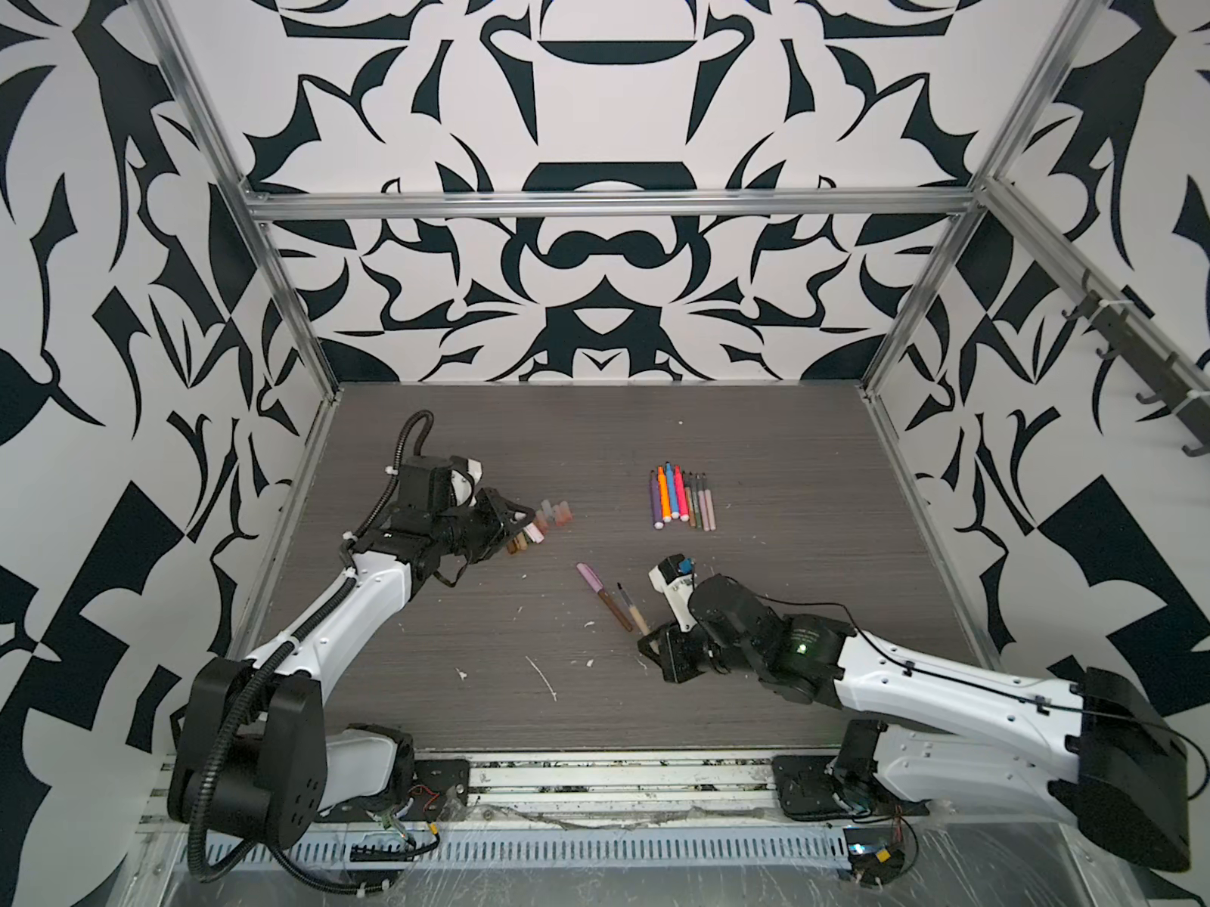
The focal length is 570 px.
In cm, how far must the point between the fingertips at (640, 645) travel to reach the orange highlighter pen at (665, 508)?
29.3
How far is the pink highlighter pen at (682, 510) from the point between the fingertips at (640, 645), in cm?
29.7
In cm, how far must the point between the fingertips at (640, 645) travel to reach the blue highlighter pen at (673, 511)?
29.3
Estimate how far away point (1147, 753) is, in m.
0.451
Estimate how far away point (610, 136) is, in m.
0.889
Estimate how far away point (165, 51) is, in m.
0.764
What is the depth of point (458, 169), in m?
0.918
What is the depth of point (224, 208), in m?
0.926
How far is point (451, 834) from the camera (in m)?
0.722
